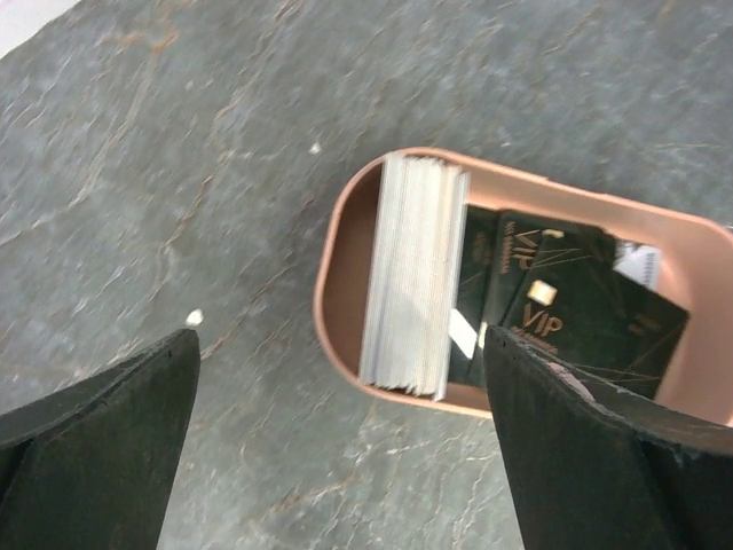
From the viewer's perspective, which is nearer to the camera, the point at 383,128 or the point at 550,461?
the point at 550,461

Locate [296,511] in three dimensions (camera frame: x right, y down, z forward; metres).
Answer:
(-0.033, 0.110, 0.228)

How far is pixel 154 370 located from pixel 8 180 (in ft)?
0.556

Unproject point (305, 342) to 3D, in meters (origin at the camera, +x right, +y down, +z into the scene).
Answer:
(-0.029, 0.032, 0.233)

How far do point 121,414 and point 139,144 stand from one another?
169 millimetres

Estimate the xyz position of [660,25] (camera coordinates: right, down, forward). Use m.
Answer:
(0.155, -0.132, 0.267)

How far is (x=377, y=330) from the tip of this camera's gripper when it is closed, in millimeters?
33

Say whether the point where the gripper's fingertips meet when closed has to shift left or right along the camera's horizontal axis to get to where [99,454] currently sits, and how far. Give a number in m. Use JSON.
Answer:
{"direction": "left", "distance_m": 0.039}

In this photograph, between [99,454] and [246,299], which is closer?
[99,454]

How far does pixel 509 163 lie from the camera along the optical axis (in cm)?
25.1

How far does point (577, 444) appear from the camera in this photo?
0.090 metres

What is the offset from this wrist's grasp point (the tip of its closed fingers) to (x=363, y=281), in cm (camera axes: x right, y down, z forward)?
(0.7, -1.6, 6.4)

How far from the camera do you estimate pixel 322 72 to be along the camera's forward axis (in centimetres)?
24.0

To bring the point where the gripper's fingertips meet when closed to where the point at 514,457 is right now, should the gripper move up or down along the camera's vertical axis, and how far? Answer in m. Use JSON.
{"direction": "down", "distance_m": 0.026}

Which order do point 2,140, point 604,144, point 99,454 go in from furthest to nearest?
1. point 604,144
2. point 2,140
3. point 99,454

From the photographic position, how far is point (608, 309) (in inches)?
9.58

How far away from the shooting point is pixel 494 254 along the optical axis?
23.9 centimetres

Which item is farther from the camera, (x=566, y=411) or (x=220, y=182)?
(x=220, y=182)

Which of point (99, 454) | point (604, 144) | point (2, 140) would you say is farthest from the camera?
point (604, 144)

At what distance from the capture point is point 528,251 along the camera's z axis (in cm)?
24.0

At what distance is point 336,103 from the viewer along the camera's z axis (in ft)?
0.788

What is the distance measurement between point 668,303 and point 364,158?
0.165 metres

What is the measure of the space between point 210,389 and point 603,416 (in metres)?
0.183

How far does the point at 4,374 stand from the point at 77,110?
0.407 feet

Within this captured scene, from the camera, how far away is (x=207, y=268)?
0.748 ft

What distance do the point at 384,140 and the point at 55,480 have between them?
0.668 feet

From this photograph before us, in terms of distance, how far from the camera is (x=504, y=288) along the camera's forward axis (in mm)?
238
